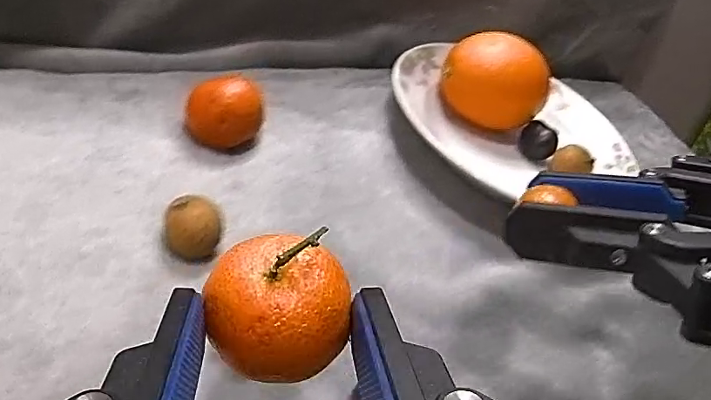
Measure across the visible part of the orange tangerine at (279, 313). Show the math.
True size ≈ 3.6 cm
Endpoints: (271, 233), (286, 383)
Size in the image = sqrt((286 - 271)^2 + (383 - 233)^2) = 151 px
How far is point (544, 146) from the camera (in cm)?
31.4
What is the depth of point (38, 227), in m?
0.210
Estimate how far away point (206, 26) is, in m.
0.330
